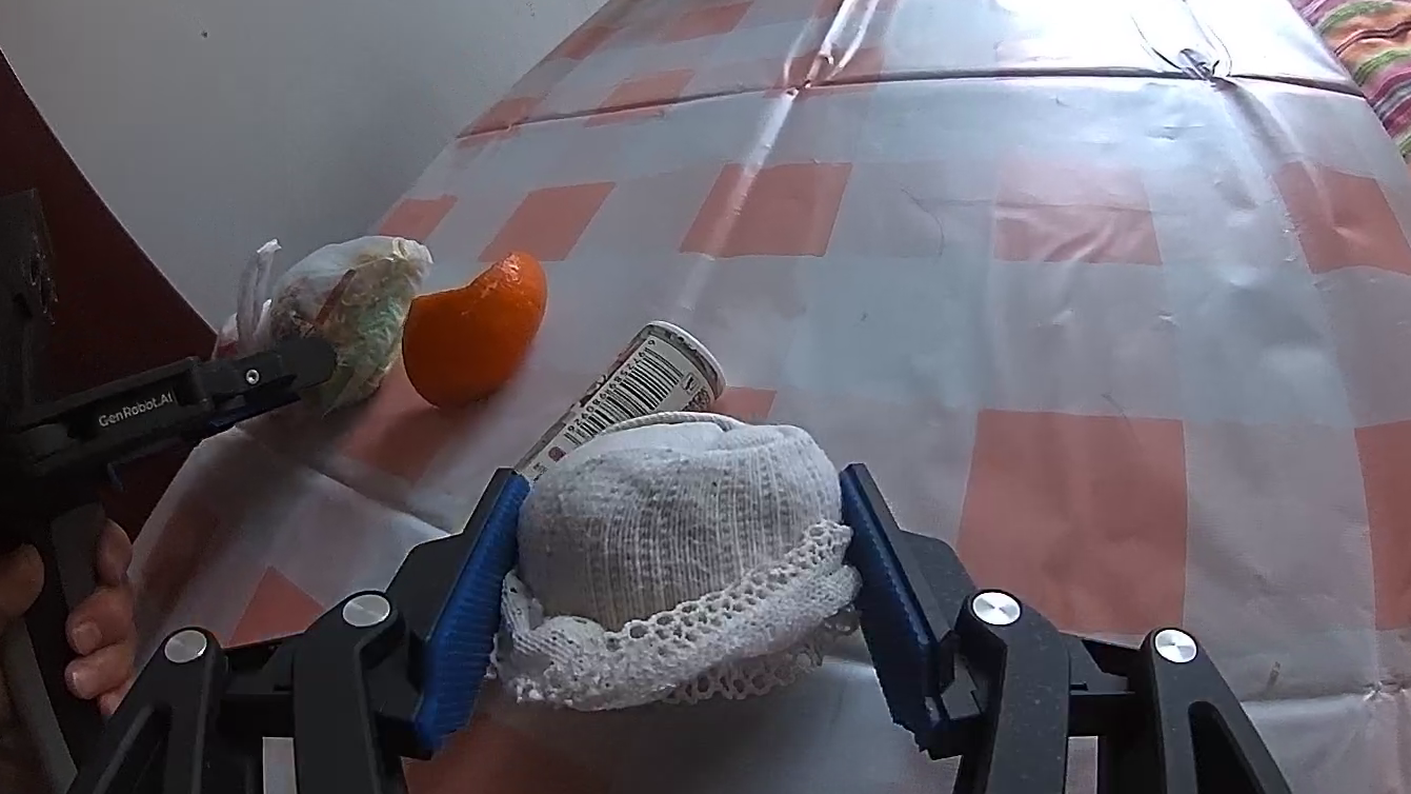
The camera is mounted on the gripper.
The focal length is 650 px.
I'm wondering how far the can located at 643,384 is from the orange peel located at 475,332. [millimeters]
About 79mm.

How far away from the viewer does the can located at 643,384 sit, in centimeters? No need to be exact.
The depth is 17cm.

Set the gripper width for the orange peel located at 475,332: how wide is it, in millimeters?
38mm, roughly.

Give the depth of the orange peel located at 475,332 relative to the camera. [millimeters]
About 215mm from the camera.

